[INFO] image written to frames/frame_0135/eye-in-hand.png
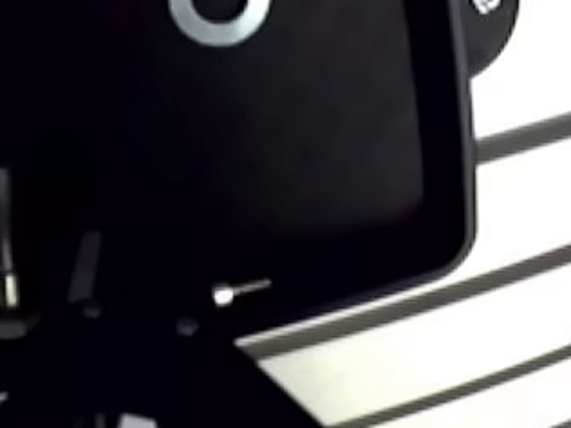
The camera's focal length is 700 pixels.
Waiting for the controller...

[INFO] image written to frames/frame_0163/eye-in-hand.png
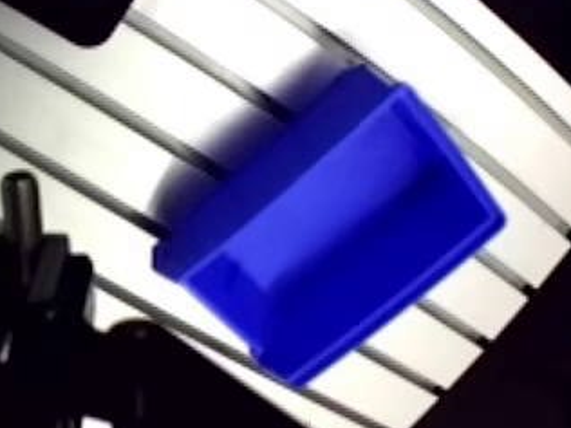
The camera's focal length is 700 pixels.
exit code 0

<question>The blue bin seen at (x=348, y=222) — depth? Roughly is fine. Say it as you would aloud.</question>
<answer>Forty-three centimetres.</answer>
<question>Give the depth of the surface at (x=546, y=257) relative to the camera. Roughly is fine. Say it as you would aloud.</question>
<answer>Forty-seven centimetres.</answer>
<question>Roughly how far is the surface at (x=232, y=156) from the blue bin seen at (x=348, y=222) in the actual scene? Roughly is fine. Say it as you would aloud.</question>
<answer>Eight centimetres.</answer>
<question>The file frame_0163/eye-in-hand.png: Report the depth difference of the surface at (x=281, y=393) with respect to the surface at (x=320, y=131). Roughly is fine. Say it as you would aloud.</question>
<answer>Thirteen centimetres.</answer>
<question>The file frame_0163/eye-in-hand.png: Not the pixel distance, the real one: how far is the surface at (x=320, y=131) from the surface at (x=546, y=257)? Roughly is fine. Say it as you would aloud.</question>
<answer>Twenty-two centimetres.</answer>
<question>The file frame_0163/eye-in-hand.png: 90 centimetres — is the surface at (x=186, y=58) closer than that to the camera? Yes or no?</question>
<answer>Yes.</answer>
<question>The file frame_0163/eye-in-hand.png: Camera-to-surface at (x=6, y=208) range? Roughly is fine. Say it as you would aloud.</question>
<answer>Sixteen centimetres.</answer>
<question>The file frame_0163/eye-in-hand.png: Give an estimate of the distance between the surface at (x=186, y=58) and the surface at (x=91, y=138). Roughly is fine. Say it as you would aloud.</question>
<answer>Seven centimetres.</answer>
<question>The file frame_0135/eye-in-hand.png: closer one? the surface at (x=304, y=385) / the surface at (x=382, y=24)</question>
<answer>The surface at (x=382, y=24).</answer>
